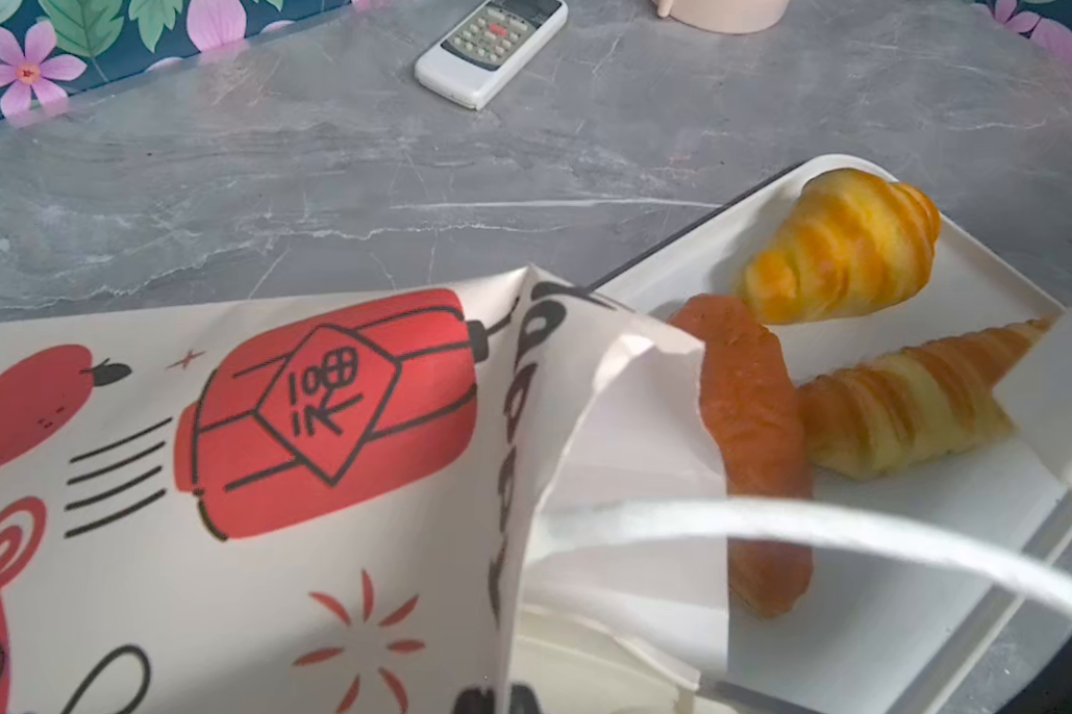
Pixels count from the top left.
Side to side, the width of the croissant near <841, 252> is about 7.5 cm.
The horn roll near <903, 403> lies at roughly 32.2 cm from the camera.
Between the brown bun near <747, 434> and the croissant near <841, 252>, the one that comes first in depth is the brown bun.
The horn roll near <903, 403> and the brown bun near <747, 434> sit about 8.9 cm from each other.
